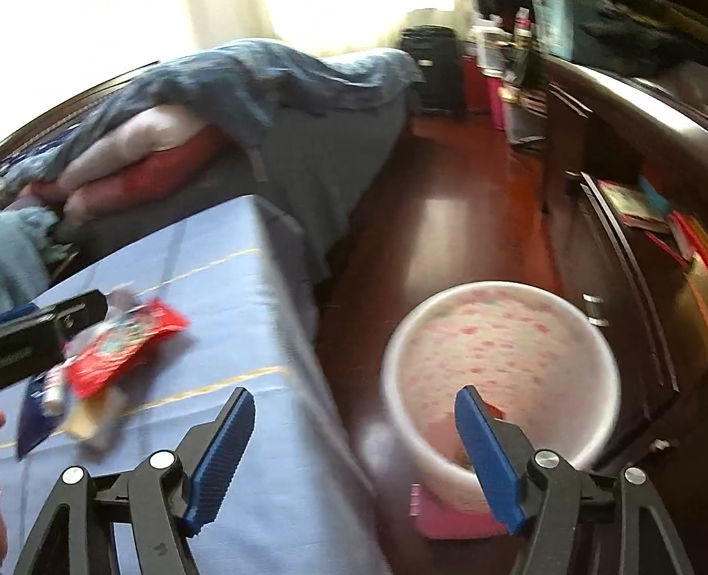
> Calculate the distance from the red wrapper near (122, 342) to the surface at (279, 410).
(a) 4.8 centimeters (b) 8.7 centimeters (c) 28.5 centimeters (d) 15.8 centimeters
(d) 15.8 centimeters
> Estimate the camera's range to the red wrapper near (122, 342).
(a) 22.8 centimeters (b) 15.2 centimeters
(a) 22.8 centimeters
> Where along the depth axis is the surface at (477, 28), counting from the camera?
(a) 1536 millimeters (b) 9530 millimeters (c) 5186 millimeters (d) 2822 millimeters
(a) 1536 millimeters
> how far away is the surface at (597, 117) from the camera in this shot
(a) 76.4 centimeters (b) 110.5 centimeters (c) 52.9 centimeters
(c) 52.9 centimeters
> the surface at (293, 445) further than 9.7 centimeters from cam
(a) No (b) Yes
(b) Yes
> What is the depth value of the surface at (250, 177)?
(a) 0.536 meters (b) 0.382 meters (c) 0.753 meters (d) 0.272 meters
(a) 0.536 meters
